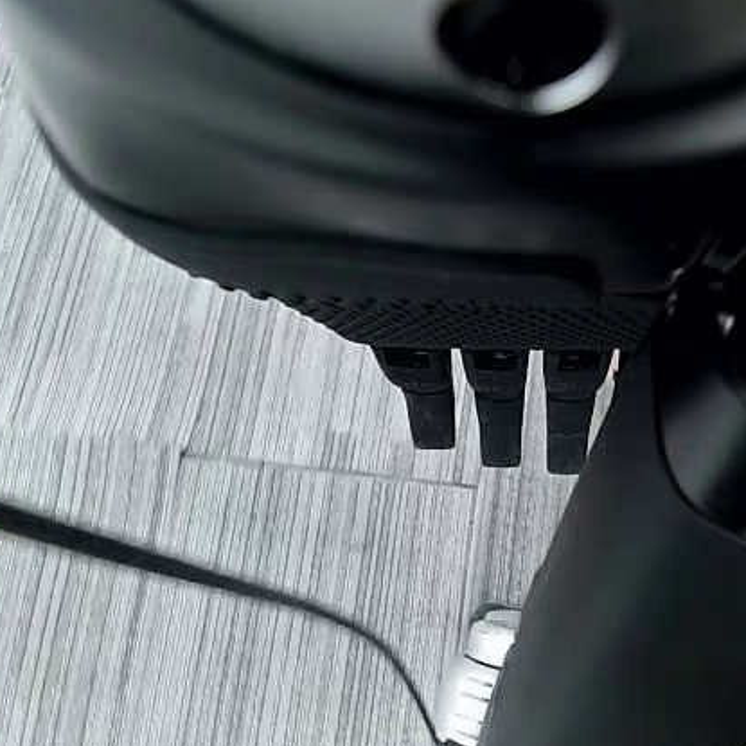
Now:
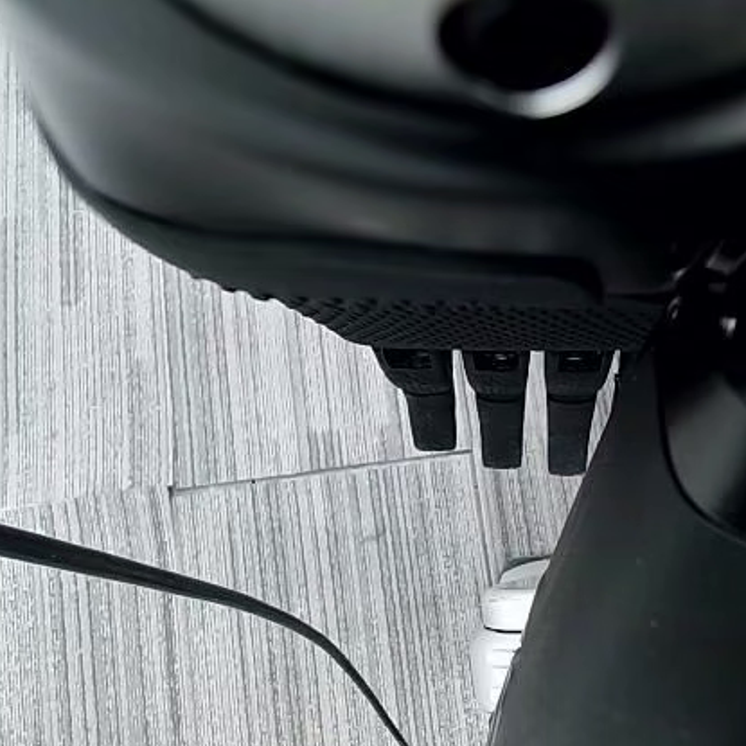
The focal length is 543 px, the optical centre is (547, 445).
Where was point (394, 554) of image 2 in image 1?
[376, 570]
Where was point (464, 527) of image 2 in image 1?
[450, 560]
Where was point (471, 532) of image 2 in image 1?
[455, 567]
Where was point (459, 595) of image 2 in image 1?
[427, 624]
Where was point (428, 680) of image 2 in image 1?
[376, 702]
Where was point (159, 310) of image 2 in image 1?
hidden
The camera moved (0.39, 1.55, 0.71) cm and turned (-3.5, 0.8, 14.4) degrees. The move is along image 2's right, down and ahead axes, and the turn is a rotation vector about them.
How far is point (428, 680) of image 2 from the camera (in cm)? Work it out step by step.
Same point in image 1: (376, 702)
Lens distortion: small
Without the rotation = (376, 702) rotated by (3.5, -0.8, -14.4) degrees = (436, 698)
Parallax in y = 698 - 680 = 18 px
Pixels from centre = 698 - 445 = 253 px
Depth = (focal length * move down - pixels from centre * move ahead) / parallax = (543 * 1.55 - 253 * 0.71) / 18 = (841.65 - 179.63) / 18 = 662.02 / 18 = 36.8 cm
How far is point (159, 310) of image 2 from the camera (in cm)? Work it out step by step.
Same point in image 1: hidden, so can't triangulate
Estimated depth ~ 40.1 cm
